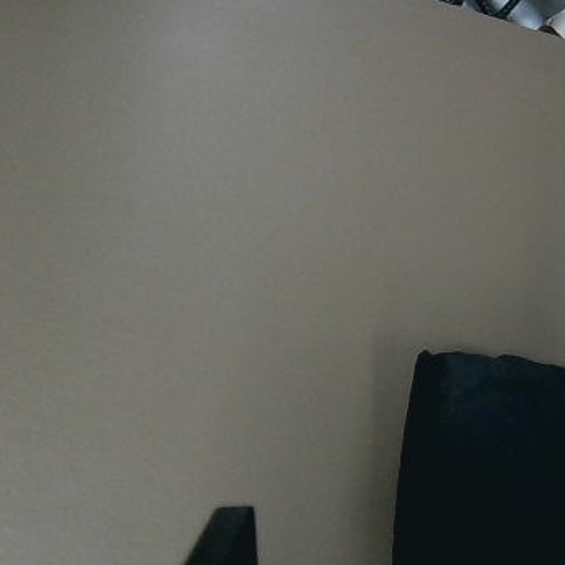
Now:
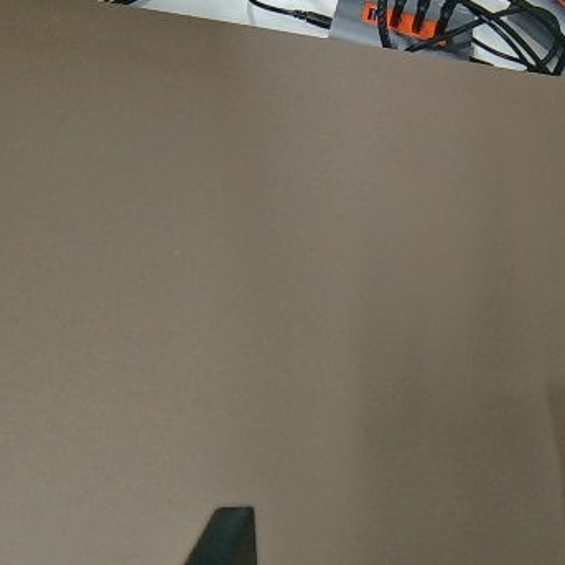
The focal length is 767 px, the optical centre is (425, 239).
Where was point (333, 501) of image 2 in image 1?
[75, 422]
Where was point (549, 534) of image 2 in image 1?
[339, 498]
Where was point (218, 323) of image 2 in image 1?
out of view
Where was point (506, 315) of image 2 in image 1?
[338, 245]
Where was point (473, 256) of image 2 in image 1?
[311, 175]
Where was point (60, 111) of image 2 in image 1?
out of view
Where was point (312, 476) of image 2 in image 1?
[55, 390]
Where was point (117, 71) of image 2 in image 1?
out of view
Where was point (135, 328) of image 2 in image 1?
out of view
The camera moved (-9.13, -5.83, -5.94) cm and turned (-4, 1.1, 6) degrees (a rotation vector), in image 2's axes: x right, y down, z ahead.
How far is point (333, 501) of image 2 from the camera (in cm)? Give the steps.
In image 1: (75, 422)
Lens distortion: small
Without the rotation = (75, 422) rotated by (4, -1.1, -6) degrees = (81, 404)
Shift in x = 81 - 333 = -252 px
Pixels from centre = 81 - 425 = -344 px
Depth = (focal length * move right - pixels from centre * move ahead) / shift = (767 * (-9.13) - (-344) * (-5.94)) / (-252) = (-7002.71 - 2043.36) / (-252) = -9046.07 / (-252) = 35.9 cm
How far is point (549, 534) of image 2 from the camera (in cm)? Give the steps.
In image 1: (339, 498)
Lens distortion: small
Without the rotation = (339, 498) rotated by (4, -1.1, -6) degrees = (350, 448)
Shift in x = 350 - 549 = -199 px
Pixels from centre = 350 - 425 = -75 px
Depth = (focal length * move right - pixels from centre * move ahead) / shift = (767 * (-9.13) - (-75) * (-5.94)) / (-199) = (-7002.71 - 445.5) / (-199) = -7448.21 / (-199) = 37.4 cm
